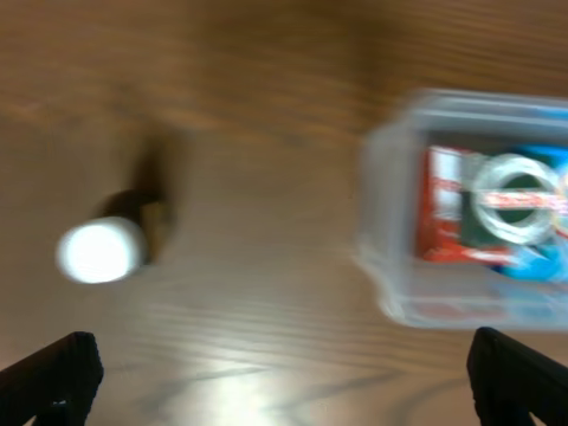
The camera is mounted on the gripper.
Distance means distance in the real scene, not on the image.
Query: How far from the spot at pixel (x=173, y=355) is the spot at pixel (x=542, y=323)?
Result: 12.6 inches
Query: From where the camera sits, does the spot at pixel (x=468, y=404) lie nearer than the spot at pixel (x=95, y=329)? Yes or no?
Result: no
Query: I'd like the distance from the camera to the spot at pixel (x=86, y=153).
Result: 11.1 inches
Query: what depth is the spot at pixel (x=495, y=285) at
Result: 13.1 inches
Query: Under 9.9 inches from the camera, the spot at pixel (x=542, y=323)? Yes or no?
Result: no
